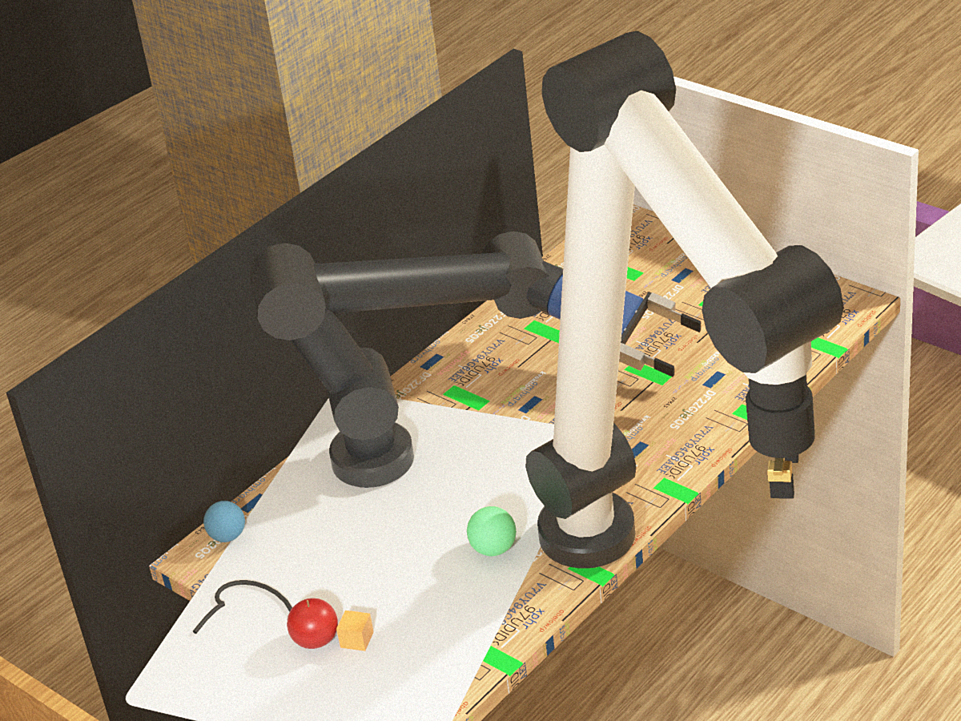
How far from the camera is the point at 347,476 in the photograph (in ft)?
9.11

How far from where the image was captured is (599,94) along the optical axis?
2.07m

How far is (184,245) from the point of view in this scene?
477.7cm

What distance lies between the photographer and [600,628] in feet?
11.83

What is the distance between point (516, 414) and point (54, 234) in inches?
91.30

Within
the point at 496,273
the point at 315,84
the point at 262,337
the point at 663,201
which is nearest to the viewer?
the point at 663,201

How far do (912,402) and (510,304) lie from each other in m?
1.43

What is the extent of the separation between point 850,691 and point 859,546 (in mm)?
260

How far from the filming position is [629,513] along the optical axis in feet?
8.64

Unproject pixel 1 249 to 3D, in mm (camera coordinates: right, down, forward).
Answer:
(-1181, -273, 4848)

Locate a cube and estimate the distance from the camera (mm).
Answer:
(355, 630), 2510 mm

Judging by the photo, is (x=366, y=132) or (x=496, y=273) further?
(x=366, y=132)

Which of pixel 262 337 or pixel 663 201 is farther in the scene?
pixel 262 337

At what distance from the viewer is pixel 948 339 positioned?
4.13 m

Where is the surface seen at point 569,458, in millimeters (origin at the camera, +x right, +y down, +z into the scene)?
(114, 126, 2518)

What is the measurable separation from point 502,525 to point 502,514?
16mm

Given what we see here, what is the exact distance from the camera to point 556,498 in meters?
2.56

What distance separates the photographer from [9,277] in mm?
4743
